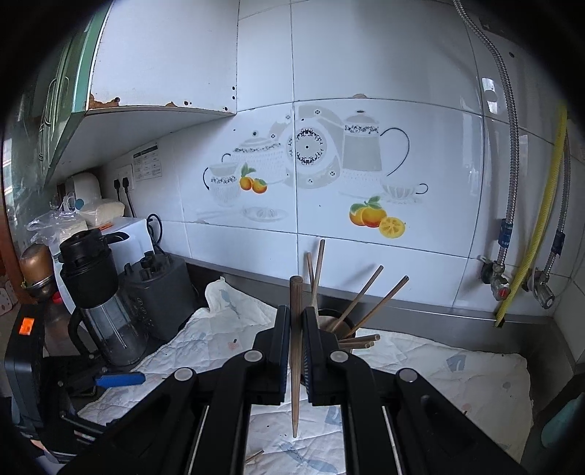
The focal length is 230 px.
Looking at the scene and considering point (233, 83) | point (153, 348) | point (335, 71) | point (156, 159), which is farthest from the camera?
point (156, 159)

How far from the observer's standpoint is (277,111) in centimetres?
35.2

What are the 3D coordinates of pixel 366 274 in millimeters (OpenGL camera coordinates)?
(138, -43, -412)

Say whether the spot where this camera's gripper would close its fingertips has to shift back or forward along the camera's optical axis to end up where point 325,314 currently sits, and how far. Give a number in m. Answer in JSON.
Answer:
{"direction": "forward", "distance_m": 0.271}

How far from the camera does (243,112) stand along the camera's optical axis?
0.38 m

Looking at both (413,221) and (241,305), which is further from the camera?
(241,305)

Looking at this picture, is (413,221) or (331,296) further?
(331,296)

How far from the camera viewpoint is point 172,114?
279 mm

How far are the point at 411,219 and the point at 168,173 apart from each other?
59.5 cm

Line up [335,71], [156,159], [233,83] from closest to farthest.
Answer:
[335,71], [233,83], [156,159]

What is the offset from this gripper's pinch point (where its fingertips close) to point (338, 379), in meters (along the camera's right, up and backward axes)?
(0.015, -0.009, 0.058)

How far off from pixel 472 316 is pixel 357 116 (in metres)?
0.42

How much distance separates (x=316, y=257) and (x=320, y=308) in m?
0.11

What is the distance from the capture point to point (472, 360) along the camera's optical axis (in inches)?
12.10

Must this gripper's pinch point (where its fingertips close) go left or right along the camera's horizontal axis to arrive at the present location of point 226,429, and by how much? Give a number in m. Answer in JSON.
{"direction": "left", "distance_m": 0.019}

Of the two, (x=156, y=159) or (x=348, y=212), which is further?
(x=156, y=159)

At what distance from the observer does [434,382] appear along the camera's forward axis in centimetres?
31.5

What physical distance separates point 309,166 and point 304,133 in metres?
0.06

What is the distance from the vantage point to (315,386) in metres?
0.07

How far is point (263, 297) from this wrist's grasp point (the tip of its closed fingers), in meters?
0.39

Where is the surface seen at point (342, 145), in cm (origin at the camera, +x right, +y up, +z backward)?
(8.1, 17.7, -33.8)

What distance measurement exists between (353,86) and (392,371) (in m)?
0.52

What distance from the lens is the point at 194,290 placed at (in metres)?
0.54

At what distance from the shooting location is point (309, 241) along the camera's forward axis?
0.43 m

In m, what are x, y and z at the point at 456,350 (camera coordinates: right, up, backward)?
(0.331, -0.200, -0.335)

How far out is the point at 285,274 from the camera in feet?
1.60

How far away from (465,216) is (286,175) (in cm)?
33.0
